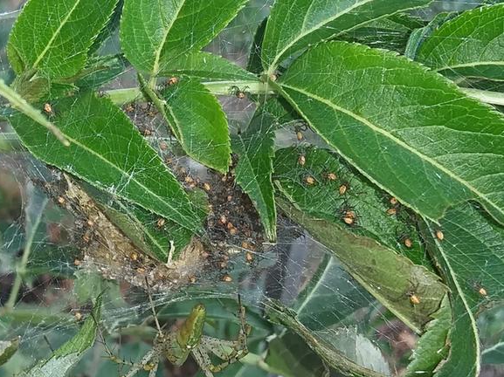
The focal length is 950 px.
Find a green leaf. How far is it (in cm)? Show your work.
Position in the image: (109, 155)
Edge pixels: (13, 115), (200, 223)
Size in the image = sqrt((200 - 13)^2 + (223 - 115)^2) = 216 px
Real size ≈ 4.9 cm
Depth = focal length * real size / size in the image = 950 * 4.9 / 216 = 21.6 cm
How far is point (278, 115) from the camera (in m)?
0.226
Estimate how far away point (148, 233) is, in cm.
23.5
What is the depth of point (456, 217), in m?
0.224
